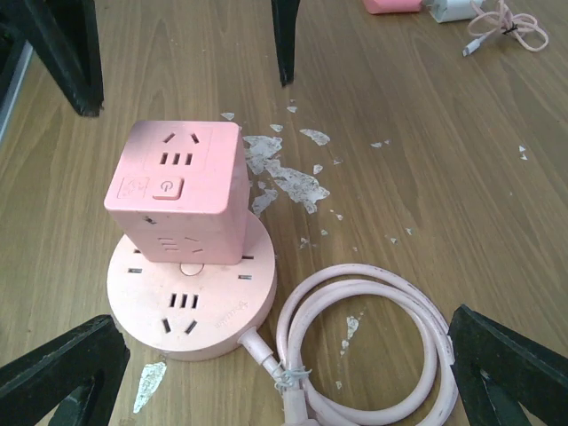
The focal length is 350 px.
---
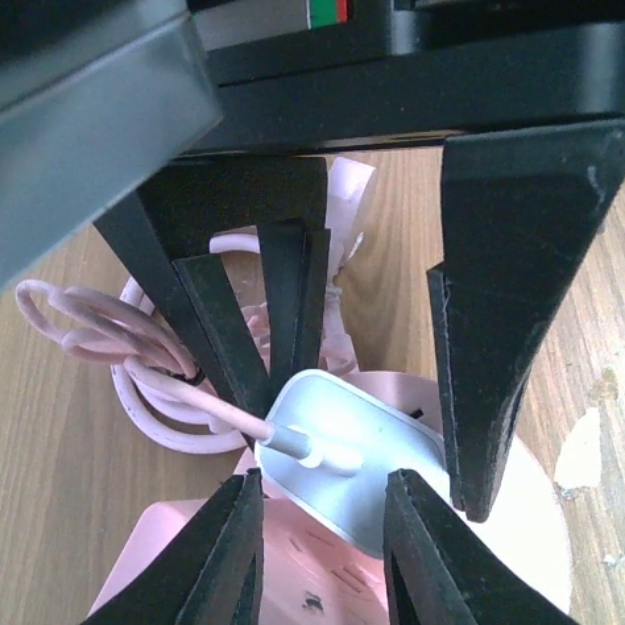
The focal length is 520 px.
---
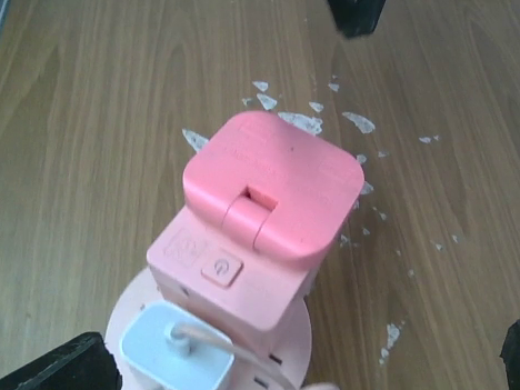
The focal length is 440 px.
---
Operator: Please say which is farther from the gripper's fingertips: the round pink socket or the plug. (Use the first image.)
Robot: round pink socket
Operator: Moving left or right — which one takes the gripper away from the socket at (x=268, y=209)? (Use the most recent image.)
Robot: right
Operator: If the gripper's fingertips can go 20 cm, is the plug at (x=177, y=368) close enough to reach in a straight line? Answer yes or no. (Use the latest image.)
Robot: yes
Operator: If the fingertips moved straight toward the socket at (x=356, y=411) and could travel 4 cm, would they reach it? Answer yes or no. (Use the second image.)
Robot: yes
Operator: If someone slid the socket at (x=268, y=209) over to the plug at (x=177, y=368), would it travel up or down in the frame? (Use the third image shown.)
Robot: down
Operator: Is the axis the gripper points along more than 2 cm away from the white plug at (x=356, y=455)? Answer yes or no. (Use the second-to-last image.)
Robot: no
